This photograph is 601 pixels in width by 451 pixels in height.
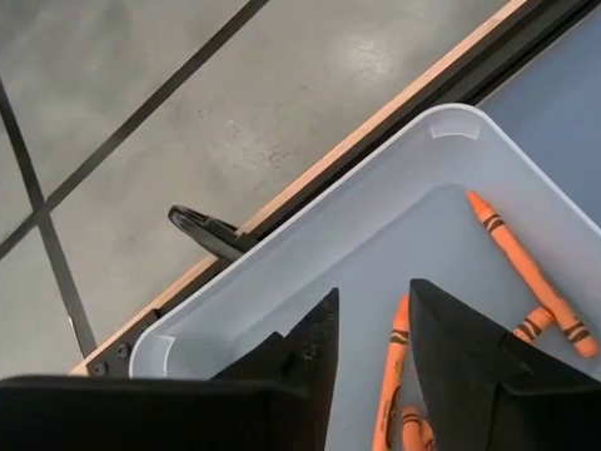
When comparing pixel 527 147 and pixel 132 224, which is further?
pixel 132 224

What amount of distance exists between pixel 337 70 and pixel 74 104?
3.938 ft

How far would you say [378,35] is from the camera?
1.25 metres

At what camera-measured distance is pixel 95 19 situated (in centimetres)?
189.7

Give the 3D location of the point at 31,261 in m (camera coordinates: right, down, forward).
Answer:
(-1.058, 0.141, 1.658)

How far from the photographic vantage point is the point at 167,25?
5.488ft

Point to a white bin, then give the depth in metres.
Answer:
(448, 115), 0.157 metres

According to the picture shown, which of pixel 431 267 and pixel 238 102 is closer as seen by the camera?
pixel 431 267

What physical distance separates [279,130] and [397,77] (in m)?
0.40

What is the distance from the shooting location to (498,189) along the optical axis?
189 millimetres

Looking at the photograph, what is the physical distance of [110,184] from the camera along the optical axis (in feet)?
5.16

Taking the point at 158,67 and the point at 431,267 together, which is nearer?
the point at 431,267

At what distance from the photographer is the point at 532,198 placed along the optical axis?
0.16 meters

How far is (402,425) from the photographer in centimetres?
18.7

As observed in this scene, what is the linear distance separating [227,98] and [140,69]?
0.48 metres

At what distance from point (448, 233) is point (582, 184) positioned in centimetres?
6.7

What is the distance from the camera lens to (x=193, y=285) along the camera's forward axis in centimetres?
25.6

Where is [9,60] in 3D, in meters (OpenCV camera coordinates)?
(-1.458, -0.827, 2.125)
